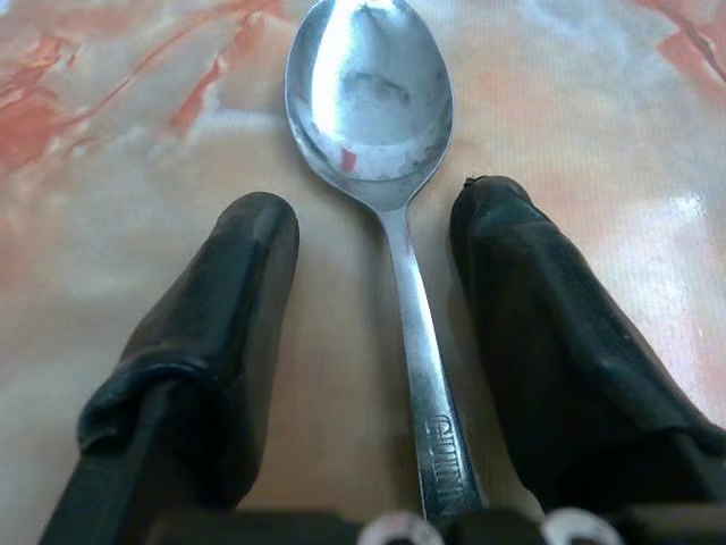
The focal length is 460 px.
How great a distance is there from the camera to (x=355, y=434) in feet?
0.28

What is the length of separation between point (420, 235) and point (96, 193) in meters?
0.09

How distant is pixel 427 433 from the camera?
7.7 centimetres

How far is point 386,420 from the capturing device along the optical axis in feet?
0.28

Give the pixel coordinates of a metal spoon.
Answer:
(380, 126)

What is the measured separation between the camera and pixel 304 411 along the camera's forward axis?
0.09 m

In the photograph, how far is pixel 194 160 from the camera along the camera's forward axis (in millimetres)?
124

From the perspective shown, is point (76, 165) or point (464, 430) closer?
point (464, 430)

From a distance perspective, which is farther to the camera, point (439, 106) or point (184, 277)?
point (439, 106)

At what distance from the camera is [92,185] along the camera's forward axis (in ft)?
0.41

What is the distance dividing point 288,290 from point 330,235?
0.059 feet

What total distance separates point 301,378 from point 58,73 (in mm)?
138

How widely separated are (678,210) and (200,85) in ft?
0.45

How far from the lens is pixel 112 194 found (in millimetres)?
121

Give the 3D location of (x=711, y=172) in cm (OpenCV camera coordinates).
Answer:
(8.6, -2.5, 11.1)

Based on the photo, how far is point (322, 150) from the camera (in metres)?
0.12

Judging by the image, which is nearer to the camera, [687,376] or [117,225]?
[687,376]

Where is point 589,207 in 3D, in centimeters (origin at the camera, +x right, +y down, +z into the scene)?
(5.4, -1.6, 10.9)
